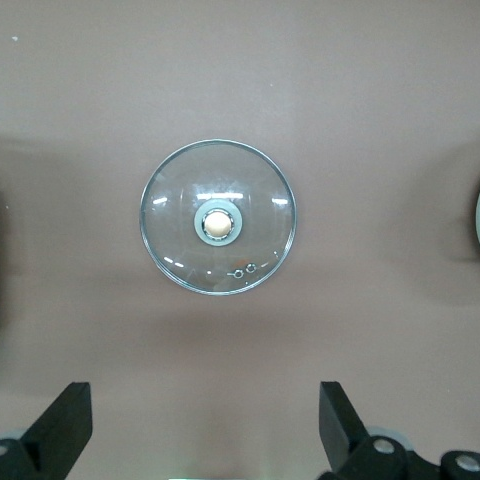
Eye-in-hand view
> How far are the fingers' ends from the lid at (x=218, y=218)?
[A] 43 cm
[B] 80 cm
[A]
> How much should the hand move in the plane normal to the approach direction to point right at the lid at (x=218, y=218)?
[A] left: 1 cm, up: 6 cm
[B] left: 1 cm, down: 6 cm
[A]
